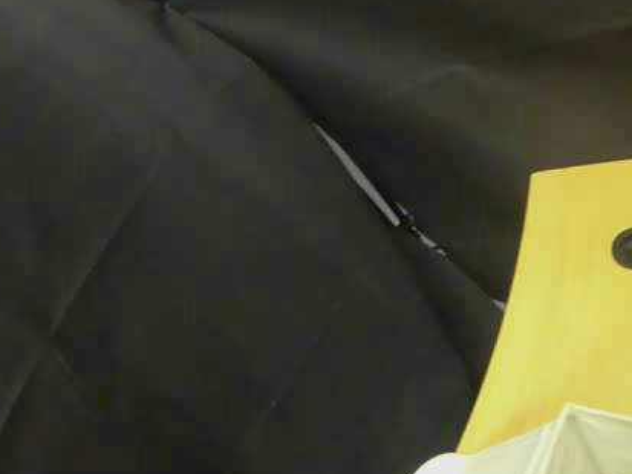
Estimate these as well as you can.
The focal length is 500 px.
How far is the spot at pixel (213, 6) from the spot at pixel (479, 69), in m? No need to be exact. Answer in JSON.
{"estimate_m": 0.41}
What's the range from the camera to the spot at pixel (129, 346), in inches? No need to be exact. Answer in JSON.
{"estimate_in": 25}
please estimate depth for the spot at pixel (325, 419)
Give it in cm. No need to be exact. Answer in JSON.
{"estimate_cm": 80}
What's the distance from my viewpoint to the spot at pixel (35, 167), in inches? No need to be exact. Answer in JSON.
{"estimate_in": 23}
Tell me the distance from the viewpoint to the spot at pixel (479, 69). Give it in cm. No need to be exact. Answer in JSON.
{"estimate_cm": 62}
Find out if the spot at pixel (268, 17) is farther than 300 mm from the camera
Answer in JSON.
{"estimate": true}
